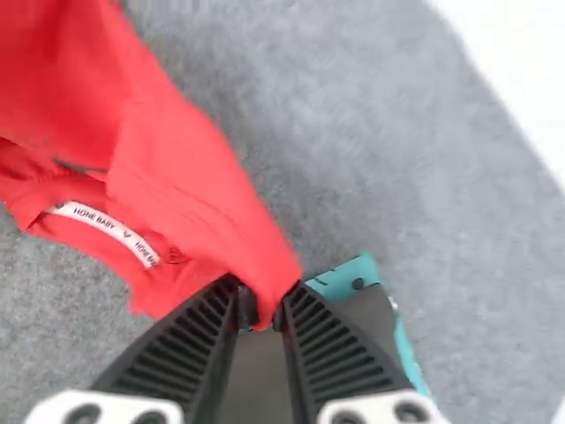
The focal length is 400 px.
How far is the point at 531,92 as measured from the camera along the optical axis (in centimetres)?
39.8

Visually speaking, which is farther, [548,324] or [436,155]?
[548,324]

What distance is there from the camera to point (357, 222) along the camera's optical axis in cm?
34.8

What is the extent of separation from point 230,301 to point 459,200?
0.34 metres

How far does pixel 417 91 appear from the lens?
1.214ft

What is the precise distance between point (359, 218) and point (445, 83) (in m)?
0.16

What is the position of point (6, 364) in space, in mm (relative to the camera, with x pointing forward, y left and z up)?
(249, 179, -96)

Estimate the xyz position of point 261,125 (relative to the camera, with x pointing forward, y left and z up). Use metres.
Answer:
(0.310, 0.023, 0.068)

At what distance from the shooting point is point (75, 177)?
9.19 inches

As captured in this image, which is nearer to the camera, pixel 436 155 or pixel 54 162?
pixel 54 162

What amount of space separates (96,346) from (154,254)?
8.1 cm

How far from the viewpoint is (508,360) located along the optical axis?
432 millimetres

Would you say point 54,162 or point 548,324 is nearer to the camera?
point 54,162

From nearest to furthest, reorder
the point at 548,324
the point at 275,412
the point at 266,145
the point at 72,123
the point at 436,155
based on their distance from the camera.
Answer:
the point at 72,123, the point at 275,412, the point at 266,145, the point at 436,155, the point at 548,324

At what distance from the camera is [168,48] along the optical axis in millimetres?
280

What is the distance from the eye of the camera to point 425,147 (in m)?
0.38

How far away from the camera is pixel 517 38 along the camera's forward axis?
14.19 inches

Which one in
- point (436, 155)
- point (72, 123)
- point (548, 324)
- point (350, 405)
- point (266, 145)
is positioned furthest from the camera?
point (548, 324)

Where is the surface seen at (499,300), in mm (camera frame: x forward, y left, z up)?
(424, -220, -94)

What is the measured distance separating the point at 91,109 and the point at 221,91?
106 millimetres

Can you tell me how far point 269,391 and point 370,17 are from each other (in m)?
0.31

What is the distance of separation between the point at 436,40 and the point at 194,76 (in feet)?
0.77

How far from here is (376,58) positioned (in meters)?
0.35
